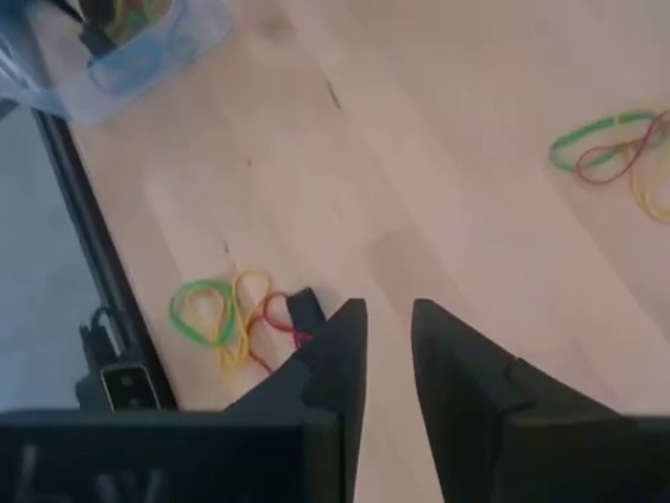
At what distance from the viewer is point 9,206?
139.8 cm

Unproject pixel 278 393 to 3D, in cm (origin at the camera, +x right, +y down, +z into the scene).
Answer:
(-0.8, 2.0, 6.3)

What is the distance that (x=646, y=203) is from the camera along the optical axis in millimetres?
294

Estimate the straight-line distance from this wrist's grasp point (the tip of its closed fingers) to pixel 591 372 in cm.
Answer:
24.4

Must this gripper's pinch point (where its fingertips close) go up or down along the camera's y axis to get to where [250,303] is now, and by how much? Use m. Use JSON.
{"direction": "down", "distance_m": 0.023}

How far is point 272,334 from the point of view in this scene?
350 millimetres

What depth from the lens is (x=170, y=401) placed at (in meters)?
0.360

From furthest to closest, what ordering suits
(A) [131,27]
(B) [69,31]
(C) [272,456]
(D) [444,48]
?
1. (B) [69,31]
2. (A) [131,27]
3. (D) [444,48]
4. (C) [272,456]

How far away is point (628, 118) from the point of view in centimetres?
30.7

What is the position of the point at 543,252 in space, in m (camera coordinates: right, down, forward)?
(0.144, 0.001, 0.308)

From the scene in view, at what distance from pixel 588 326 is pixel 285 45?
1.060 feet

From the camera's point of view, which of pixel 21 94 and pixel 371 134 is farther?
pixel 21 94

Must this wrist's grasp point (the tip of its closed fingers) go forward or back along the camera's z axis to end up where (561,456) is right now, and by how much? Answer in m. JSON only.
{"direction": "back", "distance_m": 0.060}

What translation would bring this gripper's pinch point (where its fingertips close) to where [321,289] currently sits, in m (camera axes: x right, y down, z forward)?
(-0.023, 0.011, 0.237)

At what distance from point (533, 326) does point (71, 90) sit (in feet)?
1.399

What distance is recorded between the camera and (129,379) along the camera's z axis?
13.39 inches

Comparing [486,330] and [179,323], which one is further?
[179,323]

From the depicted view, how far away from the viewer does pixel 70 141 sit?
17.17 inches

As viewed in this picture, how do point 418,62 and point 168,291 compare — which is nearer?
point 418,62

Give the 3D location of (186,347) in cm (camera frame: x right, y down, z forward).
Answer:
(-12.0, 7.7, 36.9)

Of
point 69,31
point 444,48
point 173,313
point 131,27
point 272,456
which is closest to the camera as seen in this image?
point 272,456

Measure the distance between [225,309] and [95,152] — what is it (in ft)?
0.668

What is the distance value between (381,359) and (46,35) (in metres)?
0.457

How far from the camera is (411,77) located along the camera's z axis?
35.5 cm

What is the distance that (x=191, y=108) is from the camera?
0.405 meters

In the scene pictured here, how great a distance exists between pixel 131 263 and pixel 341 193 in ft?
0.634

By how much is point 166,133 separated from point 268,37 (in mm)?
124
